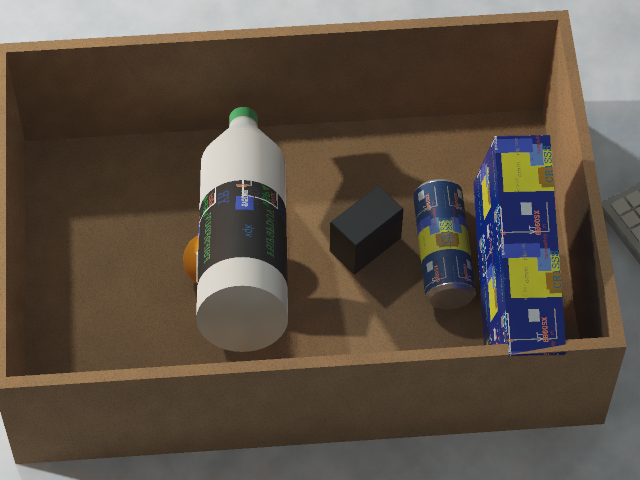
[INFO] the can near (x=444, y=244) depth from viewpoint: 2.15 meters
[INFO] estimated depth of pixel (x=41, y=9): 2.37 meters
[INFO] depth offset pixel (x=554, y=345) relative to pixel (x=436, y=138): -0.32 meters
